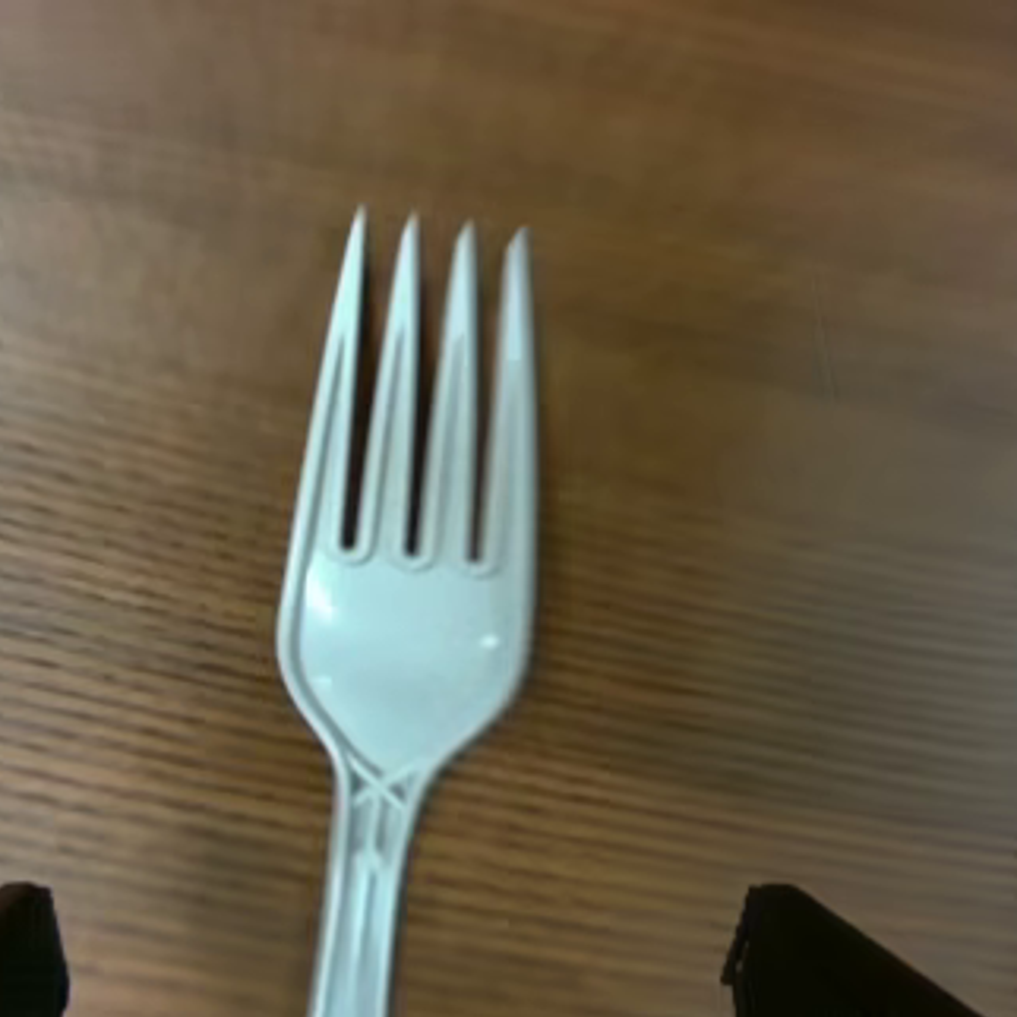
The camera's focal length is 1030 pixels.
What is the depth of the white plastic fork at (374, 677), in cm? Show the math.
True size ~ 2.8 cm
Opposite edges: (281, 670), (517, 690)
Size in pixels = sqrt((517 - 281)**2 + (690 - 670)**2) = 237 px
Depth = focal length * true size / size in pixels = 1030 * 2.8 / 237 = 12.2 cm
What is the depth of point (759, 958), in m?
0.090
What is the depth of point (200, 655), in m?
0.123
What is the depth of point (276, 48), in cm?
11.4
